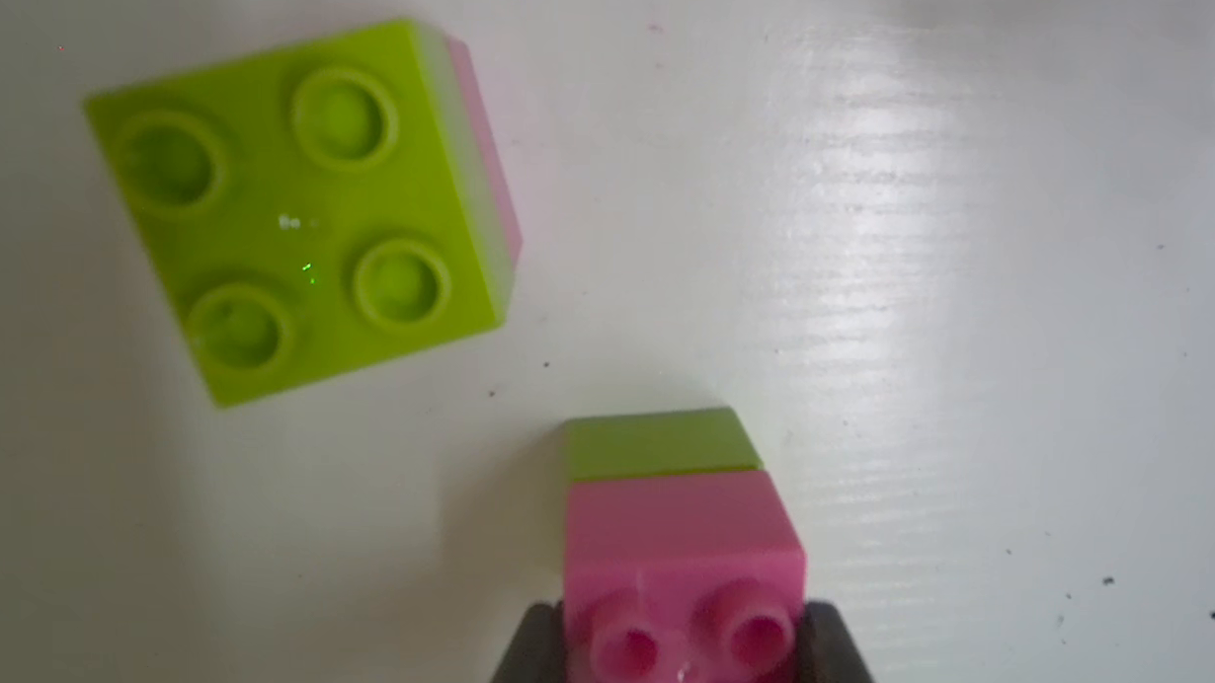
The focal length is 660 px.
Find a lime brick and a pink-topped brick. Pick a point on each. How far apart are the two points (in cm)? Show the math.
Lime brick: pixel (305, 181), depth ≈ 6.5 cm
Pink-topped brick: pixel (681, 547), depth ≈ 8.5 cm
Difference across the image ≈ 5.6 cm
Depth difference = 8.5 - 6.5 = 2.0 cm
Total distance = √(difference across the image² + depth difference²) = √(5.6² + 2.0²) = 5.9 cm
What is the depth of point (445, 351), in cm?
11.0
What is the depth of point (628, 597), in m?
0.082
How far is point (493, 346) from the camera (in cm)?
11.1
